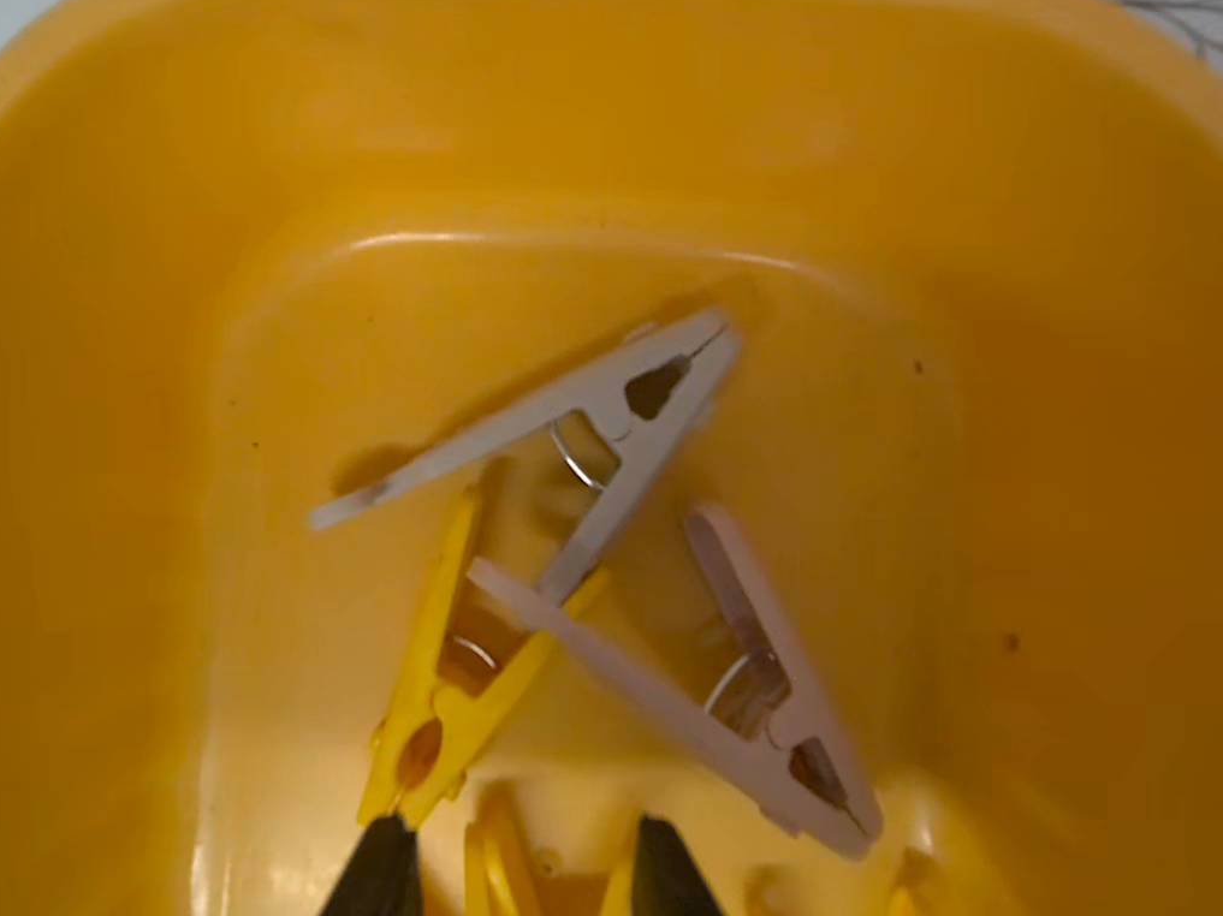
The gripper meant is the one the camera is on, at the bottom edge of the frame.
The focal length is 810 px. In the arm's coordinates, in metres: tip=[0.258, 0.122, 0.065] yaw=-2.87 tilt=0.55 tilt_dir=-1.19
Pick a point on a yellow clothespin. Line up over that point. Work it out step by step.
Yellow clothespin: at (446, 713)
Going straight down, the gripper lands at: (546, 733)
Gap right in the picture ≈ -0.016 m
Gap up in the picture ≈ 0.006 m
Picture right, in the arm's axes = (cos(yaw), sin(yaw)) = (cos(-2.87), sin(-2.87)) = (-0.963, -0.268)
Picture up, in the arm's axes = (-sin(yaw), cos(yaw)) = (0.268, -0.963)
Move = gap right × picture right + gap up × picture up = -0.016 × (-0.963, -0.268) + 0.006 × (0.268, -0.963) = (0.017, -0.001) m
Target = tip + move = (0.258, 0.122) + (0.017, -0.001) = (0.275, 0.121) m
Distance to move = √(0.017² + (-0.001)²) = 0.017 m
Lined up already (within 0.02 m)? 0.017 < 0.02, so yes
